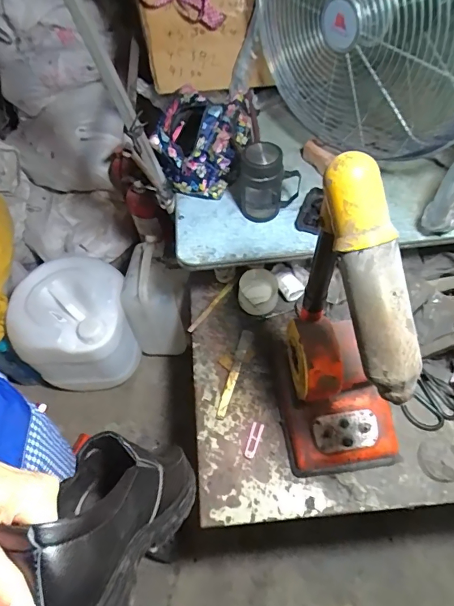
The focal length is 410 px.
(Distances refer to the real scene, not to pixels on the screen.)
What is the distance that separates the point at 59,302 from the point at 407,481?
0.905 meters

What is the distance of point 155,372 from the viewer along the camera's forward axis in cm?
128.7

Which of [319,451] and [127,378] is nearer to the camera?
[319,451]

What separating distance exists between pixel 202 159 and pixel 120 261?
816mm

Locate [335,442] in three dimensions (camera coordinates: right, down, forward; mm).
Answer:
(188, 241, 713)

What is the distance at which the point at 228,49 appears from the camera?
2.908 ft

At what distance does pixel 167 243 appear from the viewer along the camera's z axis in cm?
116.6

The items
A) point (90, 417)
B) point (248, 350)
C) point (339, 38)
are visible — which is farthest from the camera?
point (90, 417)

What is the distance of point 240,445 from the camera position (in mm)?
783

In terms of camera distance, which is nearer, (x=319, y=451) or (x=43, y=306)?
(x=319, y=451)

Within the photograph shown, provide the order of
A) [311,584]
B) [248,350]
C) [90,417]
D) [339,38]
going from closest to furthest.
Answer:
1. [339,38]
2. [248,350]
3. [311,584]
4. [90,417]

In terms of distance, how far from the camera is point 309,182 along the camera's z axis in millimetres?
898

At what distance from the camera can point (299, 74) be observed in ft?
2.736

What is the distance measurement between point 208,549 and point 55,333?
64.7 centimetres

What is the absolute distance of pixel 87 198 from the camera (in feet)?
4.787

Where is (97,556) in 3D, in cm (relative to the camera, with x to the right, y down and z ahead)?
(-8.7, 17.0, 27.8)

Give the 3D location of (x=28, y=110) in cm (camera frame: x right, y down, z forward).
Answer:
(-62.8, -60.6, 128.8)

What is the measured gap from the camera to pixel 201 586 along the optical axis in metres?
0.990

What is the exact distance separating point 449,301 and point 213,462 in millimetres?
589

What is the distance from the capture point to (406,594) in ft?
3.083

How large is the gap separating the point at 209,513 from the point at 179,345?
2.010 ft

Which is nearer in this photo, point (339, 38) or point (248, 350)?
point (339, 38)

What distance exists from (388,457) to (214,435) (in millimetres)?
317
